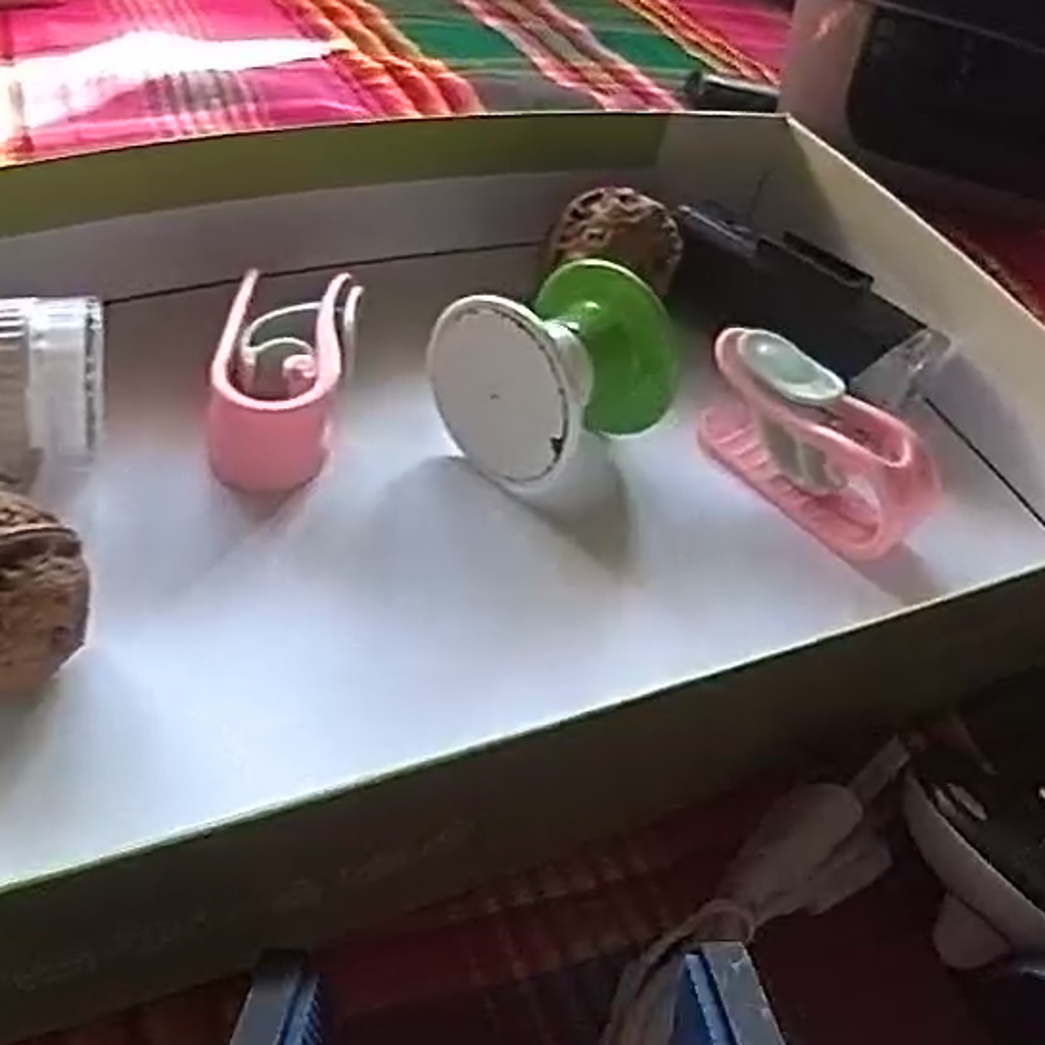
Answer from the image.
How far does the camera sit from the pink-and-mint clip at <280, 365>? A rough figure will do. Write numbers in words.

Twenty centimetres

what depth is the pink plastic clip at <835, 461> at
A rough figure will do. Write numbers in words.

Twenty centimetres

